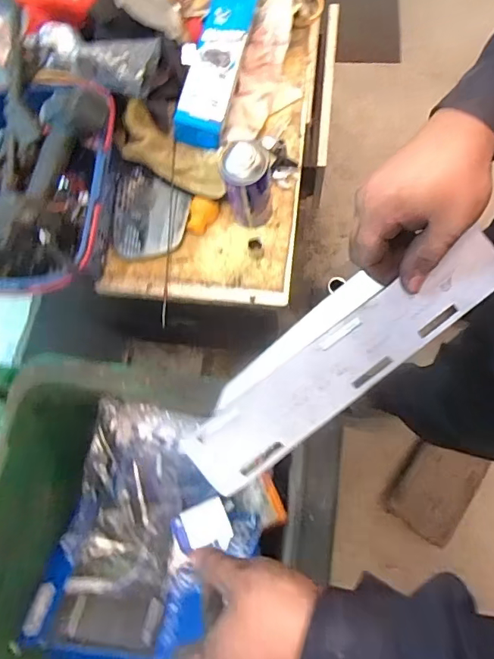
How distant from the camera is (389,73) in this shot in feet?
4.74

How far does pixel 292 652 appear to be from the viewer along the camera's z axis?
1.152 ft

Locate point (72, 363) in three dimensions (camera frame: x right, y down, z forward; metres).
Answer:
(-0.250, 0.042, 0.712)

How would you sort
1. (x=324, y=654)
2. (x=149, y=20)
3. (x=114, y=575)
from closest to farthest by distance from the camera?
(x=324, y=654)
(x=149, y=20)
(x=114, y=575)

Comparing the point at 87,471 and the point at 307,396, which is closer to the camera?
the point at 307,396

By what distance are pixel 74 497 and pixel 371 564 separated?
2.580 feet

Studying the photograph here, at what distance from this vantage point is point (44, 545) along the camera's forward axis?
34.14 inches

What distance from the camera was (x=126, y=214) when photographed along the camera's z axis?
2.509 ft

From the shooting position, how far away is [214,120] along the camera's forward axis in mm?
650

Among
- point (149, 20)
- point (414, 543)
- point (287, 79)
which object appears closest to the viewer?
point (149, 20)

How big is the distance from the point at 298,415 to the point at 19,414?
0.51 m

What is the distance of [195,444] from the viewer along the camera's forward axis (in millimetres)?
398

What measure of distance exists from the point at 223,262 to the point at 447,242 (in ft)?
1.44

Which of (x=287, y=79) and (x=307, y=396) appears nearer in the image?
(x=307, y=396)

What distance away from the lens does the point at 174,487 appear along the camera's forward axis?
2.945 ft

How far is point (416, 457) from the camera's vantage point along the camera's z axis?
1284 mm

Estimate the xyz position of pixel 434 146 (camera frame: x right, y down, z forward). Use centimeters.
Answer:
(13.0, -12.6, 30.1)

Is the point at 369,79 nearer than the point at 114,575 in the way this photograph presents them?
No

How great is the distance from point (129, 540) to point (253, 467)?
0.54 m

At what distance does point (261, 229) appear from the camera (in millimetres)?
711

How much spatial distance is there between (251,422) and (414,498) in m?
1.02

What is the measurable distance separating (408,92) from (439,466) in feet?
3.72

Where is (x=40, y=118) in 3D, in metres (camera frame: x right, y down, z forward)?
(-0.296, -0.301, 0.640)
